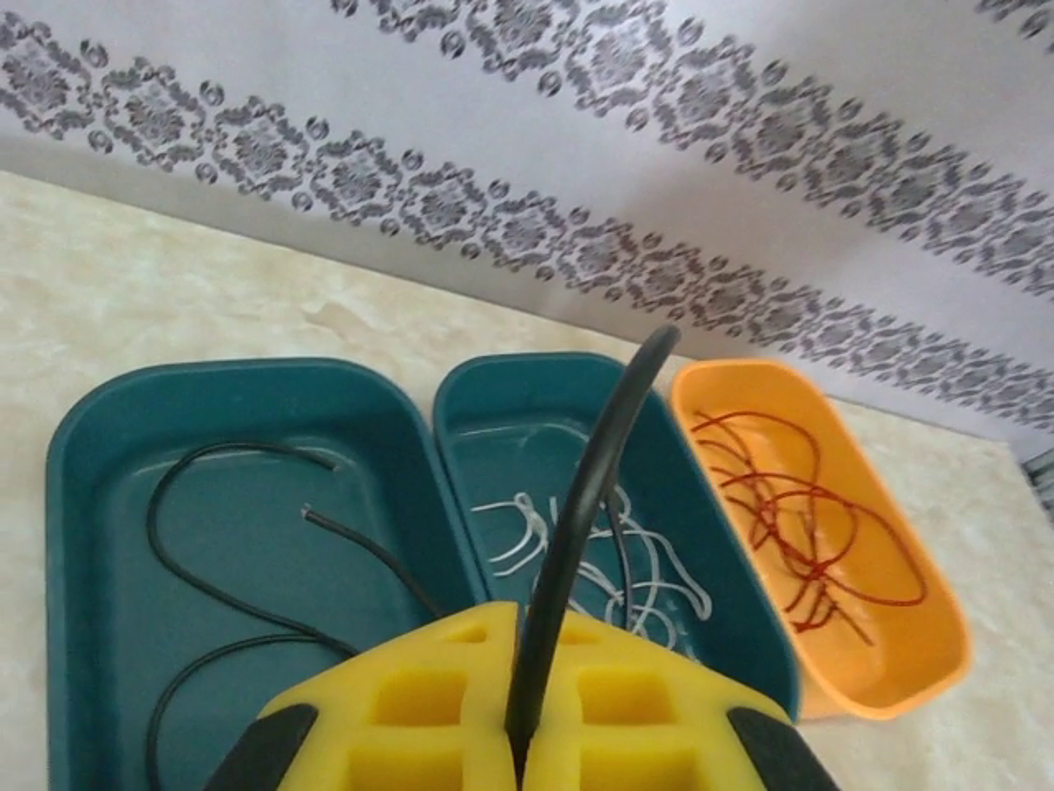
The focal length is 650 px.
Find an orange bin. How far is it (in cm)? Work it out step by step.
Location: (880, 658)
Endpoints: (752, 359), (902, 713)
Size in the image = sqrt((902 - 752)^2 + (713 - 359)^2) = 384 px
Actual size ≈ 24.9 cm
Distance from the camera = focal length * actual size / size in the image = 650 * 24.9 / 384 = 42.1 cm
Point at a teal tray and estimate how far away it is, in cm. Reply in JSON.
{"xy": [125, 622], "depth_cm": 28.7}
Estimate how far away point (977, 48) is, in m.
0.369
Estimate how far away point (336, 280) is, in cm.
45.9
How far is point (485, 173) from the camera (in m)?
0.421
